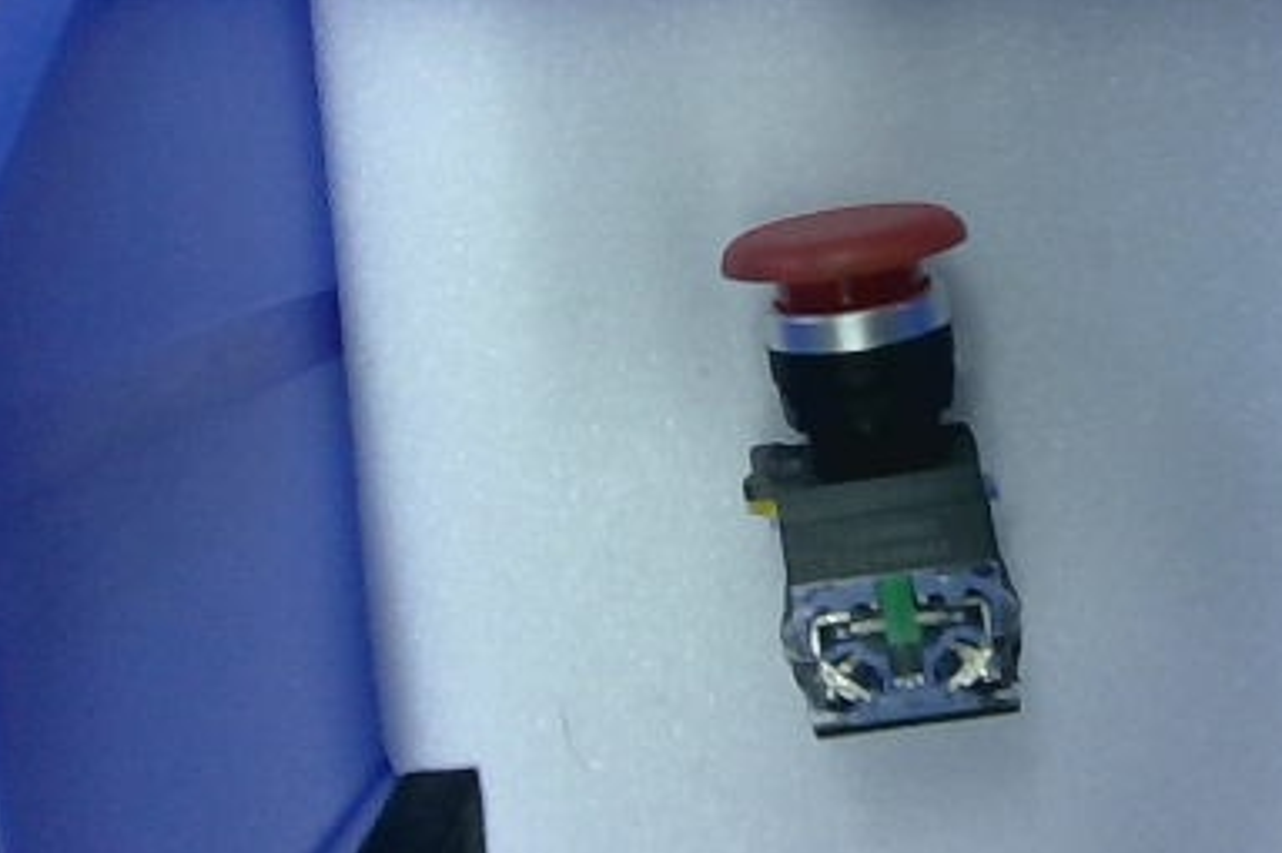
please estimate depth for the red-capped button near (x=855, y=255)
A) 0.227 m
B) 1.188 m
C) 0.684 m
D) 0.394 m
A) 0.227 m
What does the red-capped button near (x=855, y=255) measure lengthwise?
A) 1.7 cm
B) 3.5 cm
B) 3.5 cm
